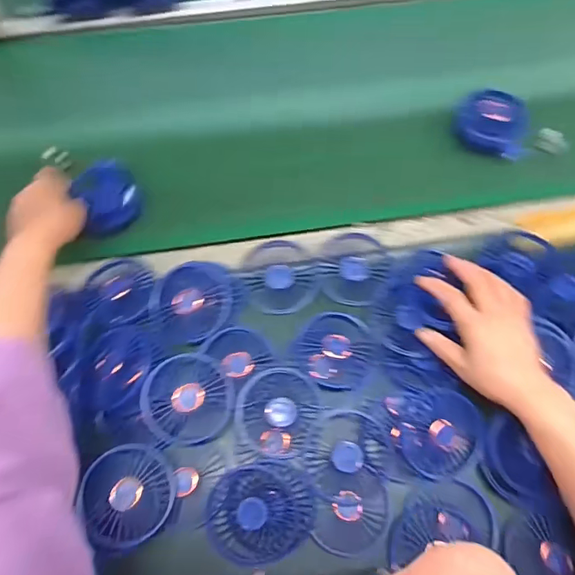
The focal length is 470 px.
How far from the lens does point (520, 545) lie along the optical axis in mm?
446

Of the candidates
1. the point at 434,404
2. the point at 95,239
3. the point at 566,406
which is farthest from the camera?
the point at 95,239

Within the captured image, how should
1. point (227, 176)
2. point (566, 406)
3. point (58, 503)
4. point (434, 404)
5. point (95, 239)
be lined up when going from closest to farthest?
point (58, 503), point (566, 406), point (434, 404), point (95, 239), point (227, 176)

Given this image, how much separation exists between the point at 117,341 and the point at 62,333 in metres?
0.055

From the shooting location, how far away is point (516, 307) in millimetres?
472

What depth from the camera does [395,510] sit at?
46.1 cm

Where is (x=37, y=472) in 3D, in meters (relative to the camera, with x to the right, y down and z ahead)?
(-0.166, 0.123, 0.309)

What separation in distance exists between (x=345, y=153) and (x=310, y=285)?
0.942ft

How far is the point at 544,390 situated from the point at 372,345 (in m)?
0.168

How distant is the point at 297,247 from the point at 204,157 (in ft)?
0.732

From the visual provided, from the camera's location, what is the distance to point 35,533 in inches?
11.90

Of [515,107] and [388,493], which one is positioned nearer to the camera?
[388,493]

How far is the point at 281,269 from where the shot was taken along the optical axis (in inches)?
21.82

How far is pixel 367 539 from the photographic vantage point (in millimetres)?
454

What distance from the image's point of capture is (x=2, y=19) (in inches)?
28.08

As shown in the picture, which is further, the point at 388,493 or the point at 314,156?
the point at 314,156

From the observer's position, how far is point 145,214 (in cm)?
63.2

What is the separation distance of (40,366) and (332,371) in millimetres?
280

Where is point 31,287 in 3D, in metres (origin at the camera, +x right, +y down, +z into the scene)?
(-0.233, 0.000, 0.426)

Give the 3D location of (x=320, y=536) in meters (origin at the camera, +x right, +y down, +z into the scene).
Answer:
(0.032, 0.241, 0.452)

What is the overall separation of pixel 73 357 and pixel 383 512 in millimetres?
350

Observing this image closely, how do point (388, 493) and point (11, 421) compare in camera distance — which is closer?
point (11, 421)

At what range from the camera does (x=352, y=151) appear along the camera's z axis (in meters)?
0.734
